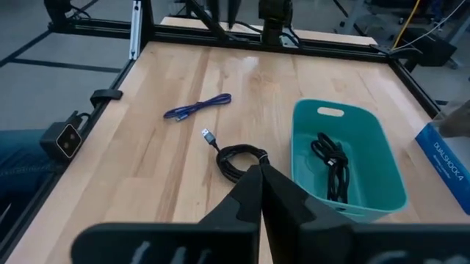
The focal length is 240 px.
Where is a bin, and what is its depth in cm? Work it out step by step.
Pixel: (382, 149)
Opposite edges: (291, 160), (393, 160)
Apparent size = 393 − 291 = 102 px
Physical size ≈ 15.2 cm
Depth = focal length × physical size ÷ apparent size = 240 × 15.2 ÷ 102 = 35.8 cm
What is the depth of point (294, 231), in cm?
6.1
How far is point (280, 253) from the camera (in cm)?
7.3
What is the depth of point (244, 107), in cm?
51.0
